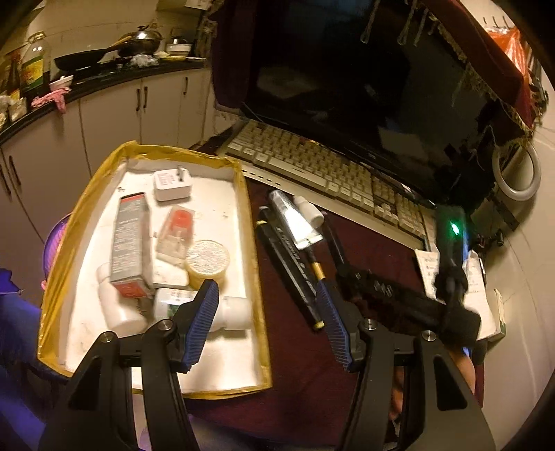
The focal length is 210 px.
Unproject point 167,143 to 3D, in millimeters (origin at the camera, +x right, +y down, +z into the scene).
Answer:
(-668, -566, 1239)

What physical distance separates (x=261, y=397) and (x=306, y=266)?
14.7 cm

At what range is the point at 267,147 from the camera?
0.364 metres

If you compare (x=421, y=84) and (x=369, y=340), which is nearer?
(x=369, y=340)

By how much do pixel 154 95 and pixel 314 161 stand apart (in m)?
1.063

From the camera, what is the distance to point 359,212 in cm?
35.4

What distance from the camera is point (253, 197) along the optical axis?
310 mm

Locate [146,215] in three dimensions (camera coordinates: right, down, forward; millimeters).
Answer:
(-106, -12, 168)

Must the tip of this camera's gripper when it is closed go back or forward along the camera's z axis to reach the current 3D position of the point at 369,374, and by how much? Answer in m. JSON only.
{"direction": "back", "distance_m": 0.080}

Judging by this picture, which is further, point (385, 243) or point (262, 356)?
point (385, 243)

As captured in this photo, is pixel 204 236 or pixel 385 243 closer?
pixel 204 236

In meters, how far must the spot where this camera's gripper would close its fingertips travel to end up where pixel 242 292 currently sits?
0.083

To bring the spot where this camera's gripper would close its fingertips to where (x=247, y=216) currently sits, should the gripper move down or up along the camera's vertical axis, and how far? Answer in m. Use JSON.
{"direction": "up", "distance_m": 0.048}

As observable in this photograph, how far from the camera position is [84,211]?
0.532 ft

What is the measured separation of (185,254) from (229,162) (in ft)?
0.549

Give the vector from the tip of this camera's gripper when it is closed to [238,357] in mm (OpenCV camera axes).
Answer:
(-25, 76, 28)

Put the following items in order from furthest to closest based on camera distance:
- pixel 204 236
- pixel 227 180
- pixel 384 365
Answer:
pixel 227 180
pixel 204 236
pixel 384 365

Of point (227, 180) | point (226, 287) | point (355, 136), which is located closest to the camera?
point (226, 287)

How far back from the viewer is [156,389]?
4.4cm

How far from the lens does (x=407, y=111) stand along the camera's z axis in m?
0.307

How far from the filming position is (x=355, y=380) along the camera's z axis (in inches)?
6.43

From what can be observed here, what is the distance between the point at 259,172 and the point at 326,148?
16.9cm

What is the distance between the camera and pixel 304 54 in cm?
28.6

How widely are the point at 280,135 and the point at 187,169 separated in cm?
20.7

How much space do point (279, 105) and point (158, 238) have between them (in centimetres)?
34.5

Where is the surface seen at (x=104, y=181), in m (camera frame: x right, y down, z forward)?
(-0.196, -0.057, 0.199)

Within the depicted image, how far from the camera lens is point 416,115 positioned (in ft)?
1.001
